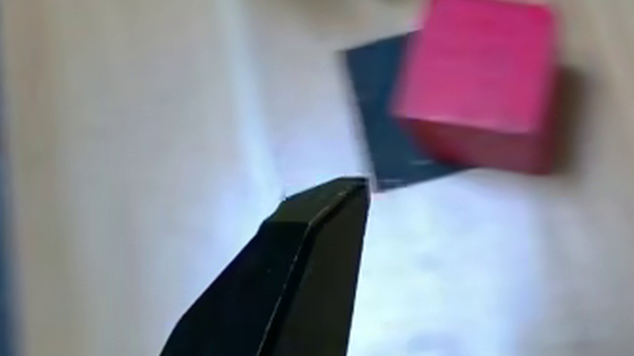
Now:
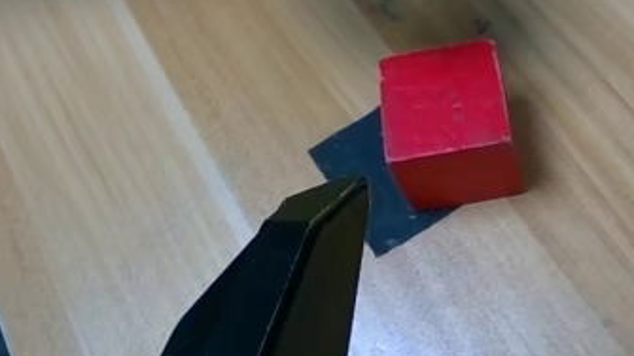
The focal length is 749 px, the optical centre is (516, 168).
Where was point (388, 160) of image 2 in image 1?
[402, 113]
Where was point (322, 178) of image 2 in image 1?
[347, 94]
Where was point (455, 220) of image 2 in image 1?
[464, 180]
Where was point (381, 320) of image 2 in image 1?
hidden
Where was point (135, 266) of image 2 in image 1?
[146, 124]
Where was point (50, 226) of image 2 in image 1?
[79, 54]
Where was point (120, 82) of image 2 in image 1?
out of view
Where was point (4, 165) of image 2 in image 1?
out of view
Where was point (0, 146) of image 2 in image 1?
out of view
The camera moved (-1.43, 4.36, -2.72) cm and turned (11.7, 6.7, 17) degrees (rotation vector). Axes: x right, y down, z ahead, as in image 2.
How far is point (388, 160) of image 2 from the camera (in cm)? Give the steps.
Match in image 1: (402, 113)
Lens distortion: small
Corrected for the turn = (402, 113) rotated by (-11.7, -6.7, -17) degrees = (321, 316)
Parallax in y = 316 - 160 = 156 px
Pixels from centre = 316 - 168 = 148 px
Depth = (focal length · move down - pixels from centre · move ahead) / parallax = (749 · 4.36 - 148 · (-2.72)) / 156 = (3265.64 - (-402.56)) / 156 = 3668.2 / 156 = 23.5 cm
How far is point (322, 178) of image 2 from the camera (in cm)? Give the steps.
Match in image 1: (347, 94)
Lens distortion: small
Corrected for the turn = (347, 94) rotated by (-11.7, -6.7, -17) degrees = (259, 314)
Parallax in y = 314 - 178 = 136 px
Pixels from centre = 314 - 168 = 146 px
Depth = (focal length · move down - pixels from centre · move ahead) / parallax = (749 · 4.36 - 146 · (-2.72)) / 136 = (3265.64 - (-397.12)) / 136 = 3662.76 / 136 = 26.9 cm
